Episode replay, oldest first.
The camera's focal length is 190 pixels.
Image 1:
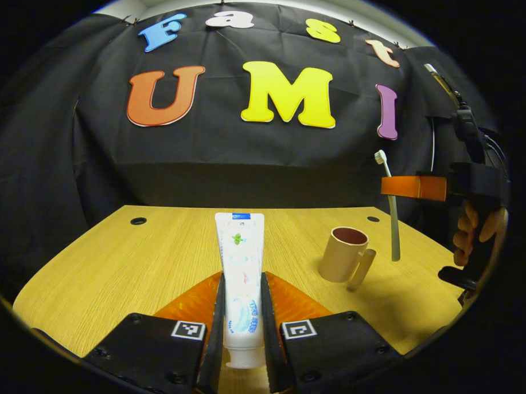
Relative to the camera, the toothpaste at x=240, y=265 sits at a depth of 124 mm.
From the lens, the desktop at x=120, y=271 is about 237 mm away.
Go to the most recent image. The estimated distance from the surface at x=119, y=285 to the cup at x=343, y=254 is 386 mm.
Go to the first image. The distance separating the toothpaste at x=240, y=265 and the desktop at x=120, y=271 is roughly 288 mm.
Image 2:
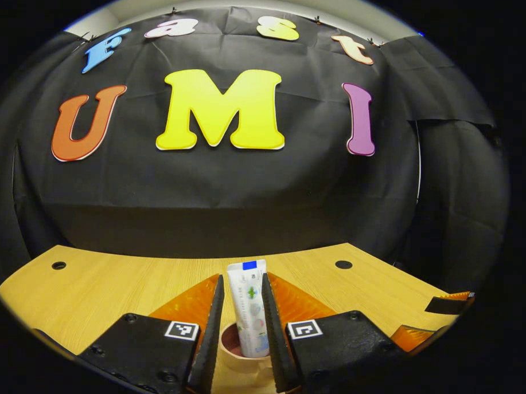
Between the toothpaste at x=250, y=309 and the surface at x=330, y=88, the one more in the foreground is the toothpaste at x=250, y=309.
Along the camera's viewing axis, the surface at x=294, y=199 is 508 mm out.
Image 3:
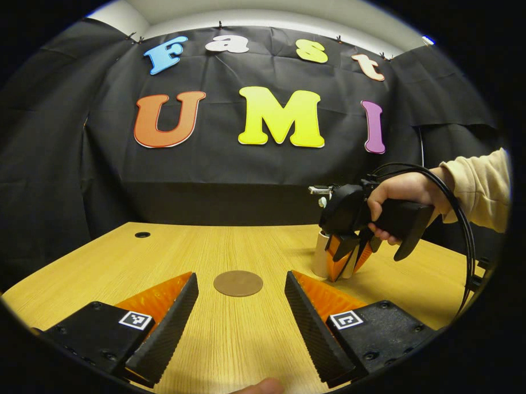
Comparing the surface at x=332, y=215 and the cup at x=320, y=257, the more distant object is the cup at x=320, y=257.
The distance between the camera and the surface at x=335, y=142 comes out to 697 mm.
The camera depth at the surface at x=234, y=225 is 650 mm.
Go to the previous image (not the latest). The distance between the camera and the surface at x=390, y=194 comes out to 512 mm.
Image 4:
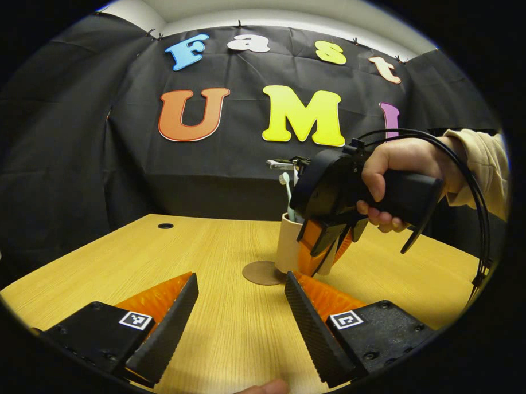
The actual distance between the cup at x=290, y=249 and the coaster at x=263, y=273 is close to 93 mm.
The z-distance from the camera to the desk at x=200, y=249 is 385 mm.
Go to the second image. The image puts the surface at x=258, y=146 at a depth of 467 mm.
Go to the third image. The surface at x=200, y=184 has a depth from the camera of 612 mm.
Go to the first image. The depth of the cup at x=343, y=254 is 271 mm.
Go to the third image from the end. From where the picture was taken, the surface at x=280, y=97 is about 474 mm away.
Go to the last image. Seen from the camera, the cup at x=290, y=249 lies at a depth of 258 mm.
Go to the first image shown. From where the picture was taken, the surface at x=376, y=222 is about 560 mm away.
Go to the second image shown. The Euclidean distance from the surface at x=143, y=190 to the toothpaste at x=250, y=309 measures 414 mm.
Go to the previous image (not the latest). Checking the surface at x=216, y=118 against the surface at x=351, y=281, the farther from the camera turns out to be the surface at x=216, y=118.
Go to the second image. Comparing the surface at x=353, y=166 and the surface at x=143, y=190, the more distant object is the surface at x=353, y=166.
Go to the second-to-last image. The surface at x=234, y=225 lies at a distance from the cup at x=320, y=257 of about 394 mm.
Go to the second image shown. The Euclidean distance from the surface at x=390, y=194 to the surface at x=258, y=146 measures 468 mm.
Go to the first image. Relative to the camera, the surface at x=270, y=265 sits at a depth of 333 mm.
